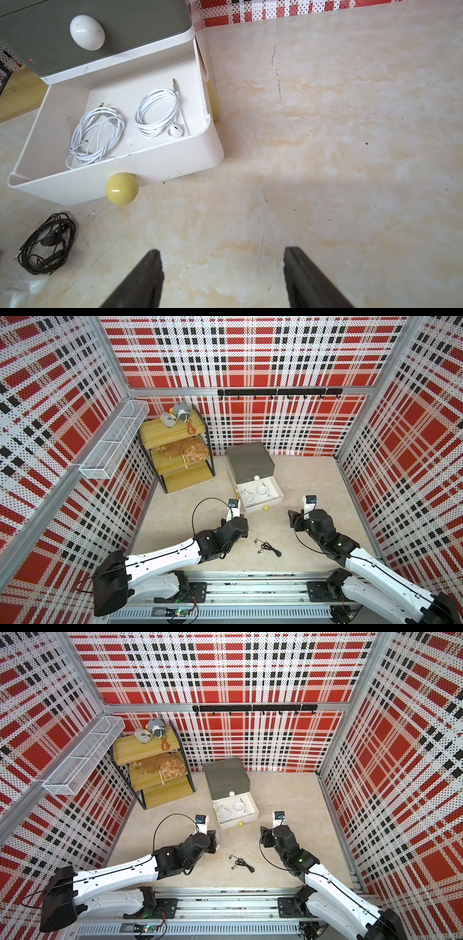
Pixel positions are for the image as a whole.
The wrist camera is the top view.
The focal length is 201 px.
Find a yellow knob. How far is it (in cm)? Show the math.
Pixel: (122, 189)
Edge pixels: (122, 173), (122, 205)
Span in the image = 205 - 173 = 32 px
Real span ≈ 2.8 cm
Distance = focal length · real span / span in the image = 201 · 2.8 / 32 = 17.6 cm
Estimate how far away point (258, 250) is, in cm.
23.2
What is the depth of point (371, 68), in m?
0.334
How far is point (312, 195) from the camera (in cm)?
25.1
